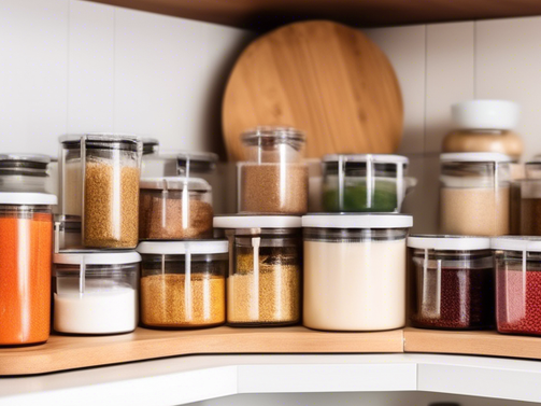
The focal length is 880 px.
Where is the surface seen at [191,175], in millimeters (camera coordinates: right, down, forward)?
(-117, -42, 1339)

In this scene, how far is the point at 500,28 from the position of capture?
145cm

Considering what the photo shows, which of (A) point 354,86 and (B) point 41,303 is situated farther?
(A) point 354,86

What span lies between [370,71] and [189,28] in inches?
12.3

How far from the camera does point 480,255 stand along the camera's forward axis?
1151 millimetres

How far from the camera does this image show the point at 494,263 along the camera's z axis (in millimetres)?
1157

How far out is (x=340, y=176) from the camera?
1.25 metres

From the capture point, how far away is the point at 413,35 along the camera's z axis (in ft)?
5.03

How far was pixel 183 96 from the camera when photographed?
1.50 meters

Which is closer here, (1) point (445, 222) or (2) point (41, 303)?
(2) point (41, 303)

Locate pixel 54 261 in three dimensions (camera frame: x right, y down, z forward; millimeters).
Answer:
(-271, 73, 1142)

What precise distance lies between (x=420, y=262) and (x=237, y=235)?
249 millimetres

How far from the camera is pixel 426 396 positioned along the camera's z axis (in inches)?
50.6

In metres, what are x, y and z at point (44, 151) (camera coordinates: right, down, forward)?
(-0.33, -0.08, 1.33)

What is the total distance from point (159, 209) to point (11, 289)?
9.4 inches

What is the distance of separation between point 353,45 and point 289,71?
0.39ft

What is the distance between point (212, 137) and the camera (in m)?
1.54

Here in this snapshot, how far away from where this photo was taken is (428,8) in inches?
55.4

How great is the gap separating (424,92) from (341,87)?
0.15 m

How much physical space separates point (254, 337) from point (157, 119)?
47 cm
